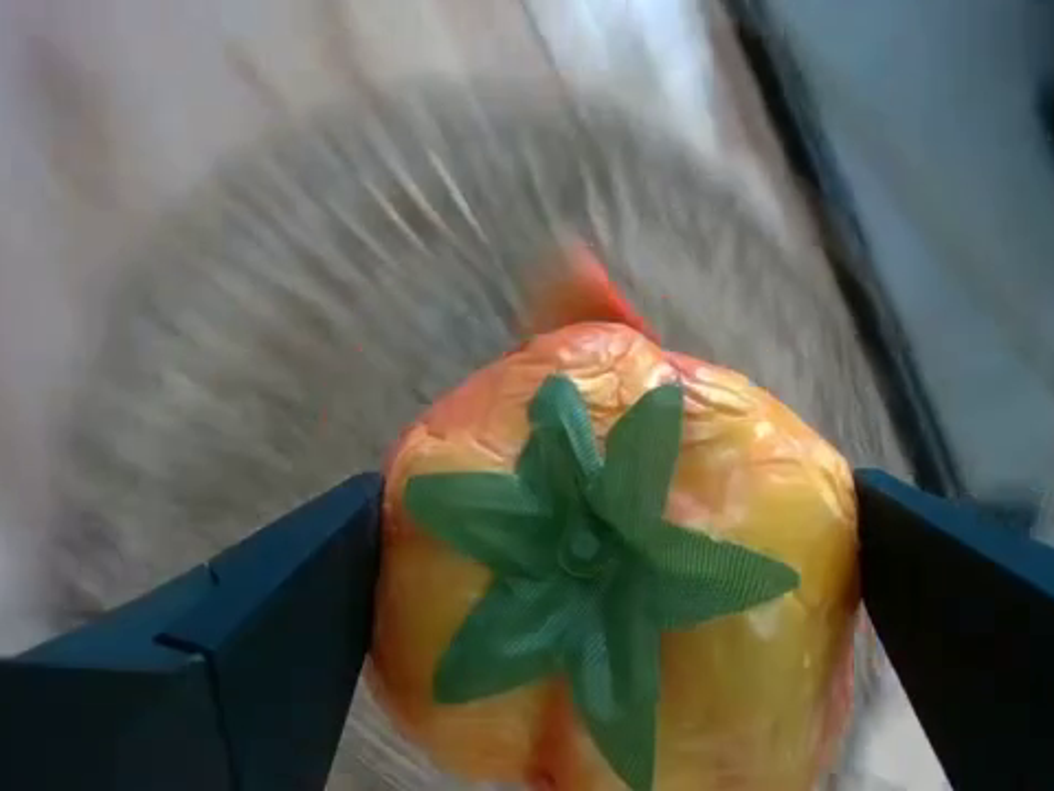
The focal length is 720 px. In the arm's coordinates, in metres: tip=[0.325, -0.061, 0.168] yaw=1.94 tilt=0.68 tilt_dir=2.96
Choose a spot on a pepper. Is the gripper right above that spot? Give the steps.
Pepper: pixel (615, 552)
Going straight down, the gripper lands at: (639, 517)
Offset right in the image ≈ -0.013 m
Offset up in the image ≈ -0.005 m
Image right, in the arm's axes = (cos(yaw), sin(yaw)) = (cos(1.94), sin(1.94)) = (-0.361, 0.933)
Image up, in the arm's axes = (-sin(yaw), cos(yaw)) = (-0.933, -0.361)
Move = offset right · image right + offset up · image up = -0.013 · (-0.361, 0.933) + (-0.005) · (-0.933, -0.361) = (0.009, -0.010) m
Goal = tip + move = (0.325, -0.061) + (0.009, -0.010) = (0.334, -0.071) m
Length of the move = √(0.009² + (-0.010)²) = 0.013 m
Lined up (within 0.02 m)? 0.013 < 0.02, so yes
